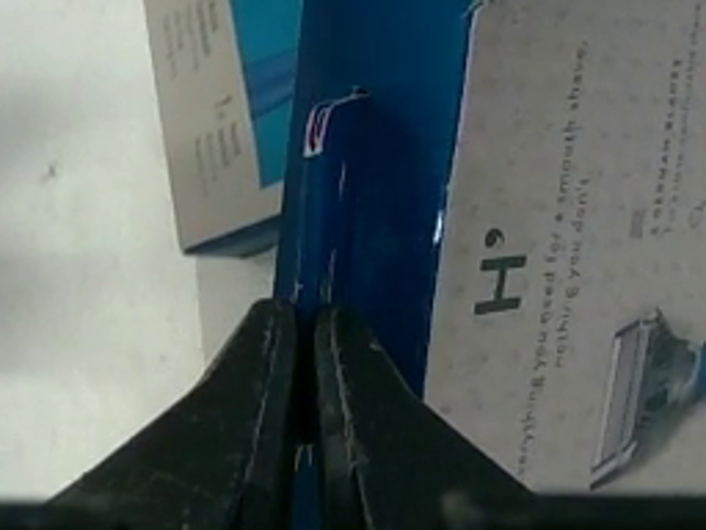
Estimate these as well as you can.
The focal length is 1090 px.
Input: For this image, determine the depth of pixel column 395, row 274.
1) 9.7 cm 2) 15.4 cm
Output: 2) 15.4 cm
Input: Under 30 cm from the camera, pixel column 426, row 17?
1) Yes 2) No
Output: 1) Yes
Input: Please give distance of pixel column 668, row 186 from pixel column 470, row 100.
1) 5.8 cm 2) 8.3 cm
Output: 1) 5.8 cm
Input: I'd like the distance from the camera to pixel column 20, row 64.
1) 113.8 cm 2) 60.1 cm
Output: 2) 60.1 cm
Input: Find the real distance, not the image one, between pixel column 395, row 274 and pixel column 668, row 114.
1) 13.7 cm 2) 6.3 cm 3) 1.3 cm 4) 2.9 cm
Output: 2) 6.3 cm
Input: I'd like the distance from the camera to pixel column 668, row 114.
1) 5.6 cm 2) 18.5 cm 3) 33.7 cm 4) 10.1 cm
Output: 2) 18.5 cm
